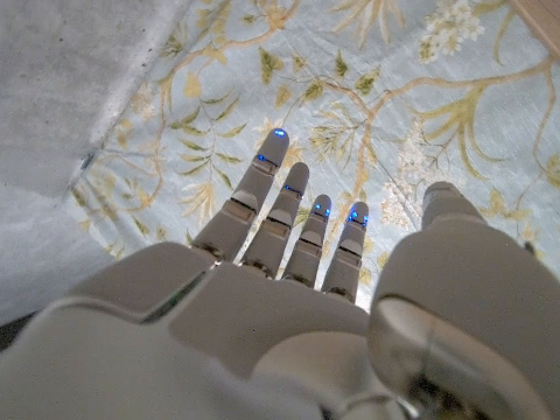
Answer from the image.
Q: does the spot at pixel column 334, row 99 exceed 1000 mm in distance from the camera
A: no
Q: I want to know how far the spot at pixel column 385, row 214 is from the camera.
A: 408 mm
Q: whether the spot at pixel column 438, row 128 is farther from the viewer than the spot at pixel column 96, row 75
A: no
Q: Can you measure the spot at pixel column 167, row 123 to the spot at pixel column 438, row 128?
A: 504 mm
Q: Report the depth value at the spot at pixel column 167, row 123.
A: 568 mm
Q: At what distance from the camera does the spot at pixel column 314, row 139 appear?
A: 443 mm
